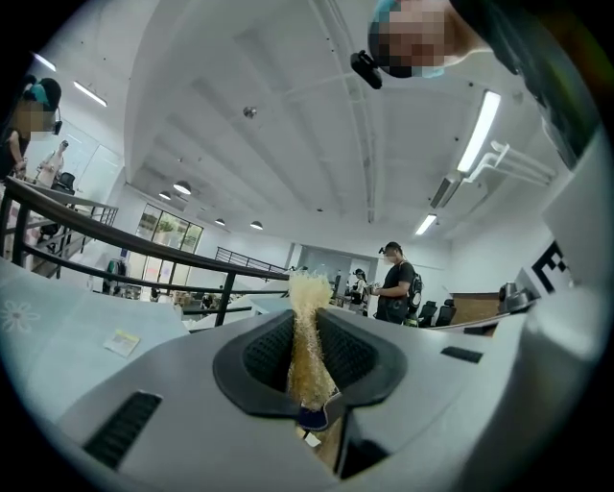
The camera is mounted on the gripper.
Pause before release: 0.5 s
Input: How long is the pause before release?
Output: The pause before release is 0.5 s.
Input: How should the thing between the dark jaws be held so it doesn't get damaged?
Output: Grip it gently but firmly around the middle, without crushing its frayed-looking top.
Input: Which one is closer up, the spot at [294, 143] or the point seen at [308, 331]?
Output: the point seen at [308, 331]
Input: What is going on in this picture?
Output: A fisheye view from a gripper shows its dark jaws around a tan, bristly-looking object, with several people and black railings in a bright, white-ceilinged room.
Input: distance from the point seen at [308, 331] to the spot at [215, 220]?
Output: 7.13 meters
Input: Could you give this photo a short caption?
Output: Gripper's view of a busy indoor workspace
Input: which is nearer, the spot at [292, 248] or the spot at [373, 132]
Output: the spot at [373, 132]
